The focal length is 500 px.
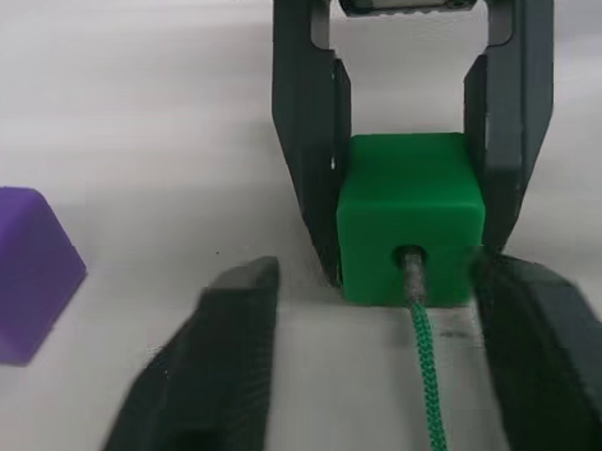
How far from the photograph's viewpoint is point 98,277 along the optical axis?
5.35 inches

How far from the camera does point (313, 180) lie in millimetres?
107

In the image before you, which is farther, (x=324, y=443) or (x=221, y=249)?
(x=221, y=249)

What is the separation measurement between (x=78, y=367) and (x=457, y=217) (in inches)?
3.54

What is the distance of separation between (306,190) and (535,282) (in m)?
0.052

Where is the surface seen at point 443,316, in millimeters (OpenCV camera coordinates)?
(32, 20, 111)

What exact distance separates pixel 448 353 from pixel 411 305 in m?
0.015

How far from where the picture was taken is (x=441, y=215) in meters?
0.096

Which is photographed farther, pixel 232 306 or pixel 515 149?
pixel 515 149

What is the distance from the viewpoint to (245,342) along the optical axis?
68 millimetres

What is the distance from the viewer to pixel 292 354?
109 millimetres

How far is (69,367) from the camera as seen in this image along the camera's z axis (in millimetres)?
117

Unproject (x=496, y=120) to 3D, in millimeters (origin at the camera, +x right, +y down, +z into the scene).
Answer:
(39, -21, 99)

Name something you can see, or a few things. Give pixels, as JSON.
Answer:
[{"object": "lace", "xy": [439, 431]}]

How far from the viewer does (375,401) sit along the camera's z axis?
3.89 inches

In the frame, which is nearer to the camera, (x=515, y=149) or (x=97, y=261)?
(x=515, y=149)

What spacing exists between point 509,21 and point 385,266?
57mm

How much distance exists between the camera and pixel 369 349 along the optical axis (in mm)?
108
